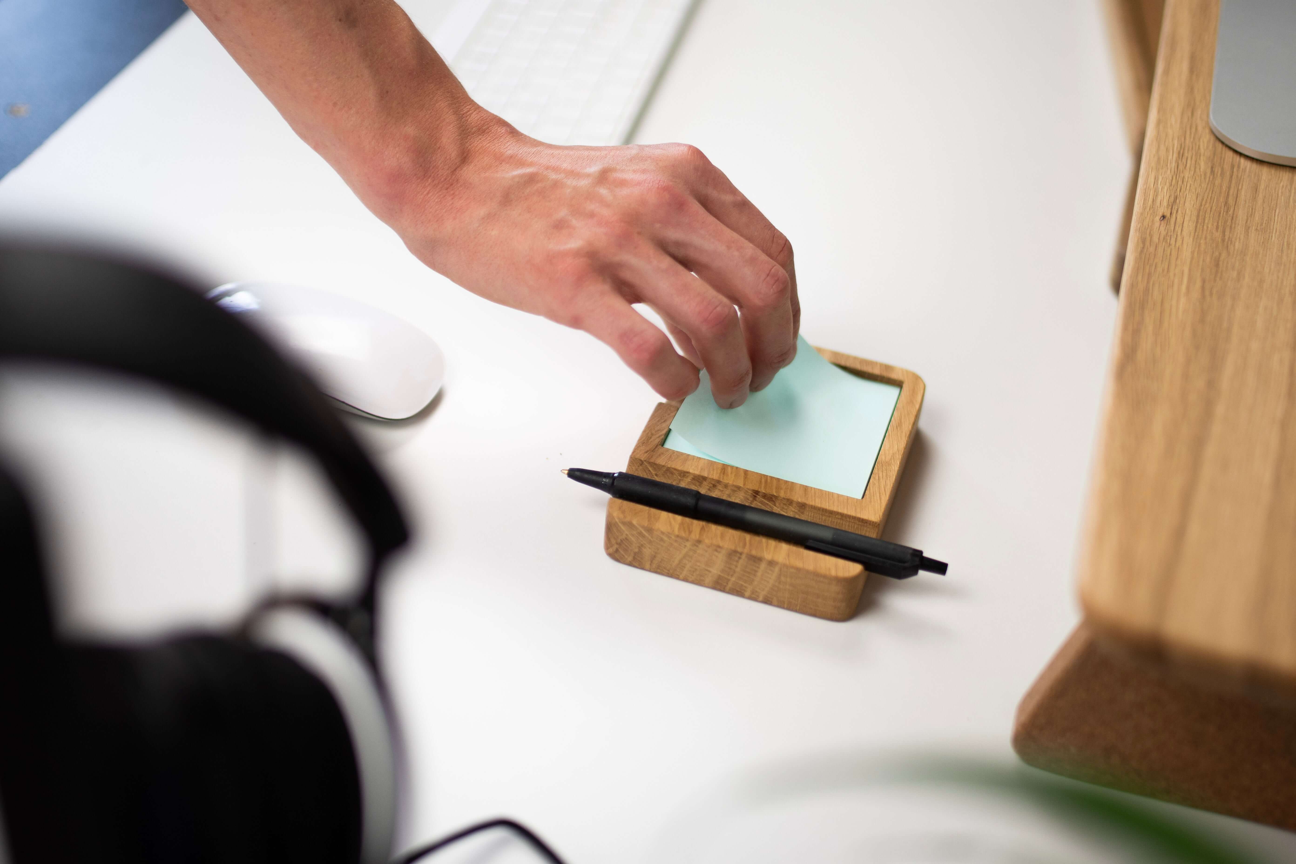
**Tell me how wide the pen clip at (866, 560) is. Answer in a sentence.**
From the image, the width of the pen clip at (866, 560) is estimated at 4 millimetres.

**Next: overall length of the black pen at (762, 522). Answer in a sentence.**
Based on the photo, the length of the black pen at (762, 522) is estimated at 145 millimetres.

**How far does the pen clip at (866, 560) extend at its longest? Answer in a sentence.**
The object referred to as the pen clip at (866, 560) is roughly 42 millimetres long.

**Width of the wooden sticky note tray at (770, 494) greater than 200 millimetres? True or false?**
false

